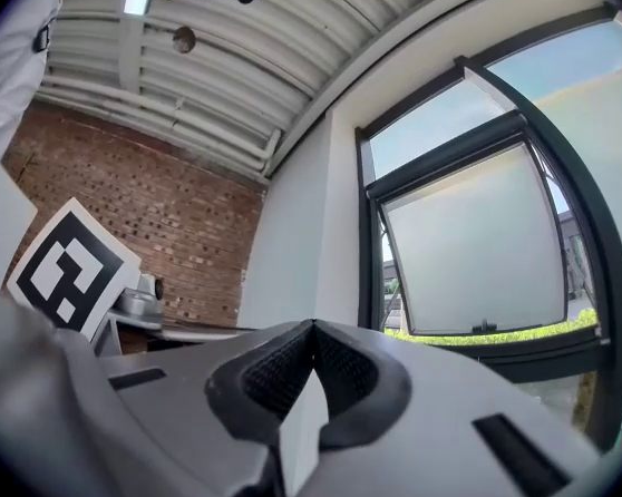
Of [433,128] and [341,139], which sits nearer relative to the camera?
[433,128]

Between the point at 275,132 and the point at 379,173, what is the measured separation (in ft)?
3.98

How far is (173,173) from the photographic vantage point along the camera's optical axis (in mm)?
1267

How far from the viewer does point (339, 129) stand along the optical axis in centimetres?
99.2

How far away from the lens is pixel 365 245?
31.58 inches

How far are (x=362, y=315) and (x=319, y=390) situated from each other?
1.130 feet

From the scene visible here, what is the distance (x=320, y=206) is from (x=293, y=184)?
1.748 ft

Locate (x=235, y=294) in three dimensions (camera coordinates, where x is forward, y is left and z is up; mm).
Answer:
(1440, 677, -422)

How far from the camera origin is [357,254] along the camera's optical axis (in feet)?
2.61

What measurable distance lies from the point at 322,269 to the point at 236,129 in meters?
1.83

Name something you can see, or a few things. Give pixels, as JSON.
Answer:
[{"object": "panel", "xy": [479, 245]}]

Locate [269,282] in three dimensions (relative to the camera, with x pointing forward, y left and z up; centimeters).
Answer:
(100.5, 25.3, -20.8)

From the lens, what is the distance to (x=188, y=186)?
1348 mm

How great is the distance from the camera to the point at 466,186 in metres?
0.57

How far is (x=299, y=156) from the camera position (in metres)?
1.32

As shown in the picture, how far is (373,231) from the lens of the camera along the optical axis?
0.81m

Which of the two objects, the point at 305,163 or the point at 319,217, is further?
the point at 305,163

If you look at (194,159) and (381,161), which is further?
(194,159)
